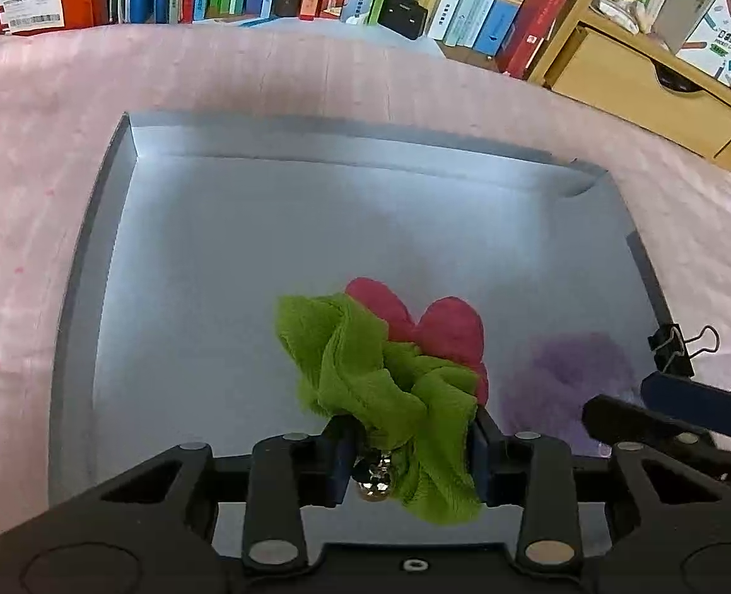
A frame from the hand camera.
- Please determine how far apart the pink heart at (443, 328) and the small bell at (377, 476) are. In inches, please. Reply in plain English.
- The estimated distance from the small bell at (377, 476) to the pink heart at (443, 328) is 2 inches.
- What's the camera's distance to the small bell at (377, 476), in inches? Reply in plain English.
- The distance from the camera to the small bell at (377, 476) is 5 inches.
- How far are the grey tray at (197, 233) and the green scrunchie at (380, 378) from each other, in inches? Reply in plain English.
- The vector from the grey tray at (197, 233) to the green scrunchie at (380, 378) has a length of 5 inches.
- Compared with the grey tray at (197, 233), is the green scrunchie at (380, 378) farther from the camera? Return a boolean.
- false
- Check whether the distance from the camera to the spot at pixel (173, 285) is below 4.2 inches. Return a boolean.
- false
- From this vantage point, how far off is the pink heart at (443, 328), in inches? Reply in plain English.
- The z-distance from the camera to the pink heart at (443, 328) is 6 inches.
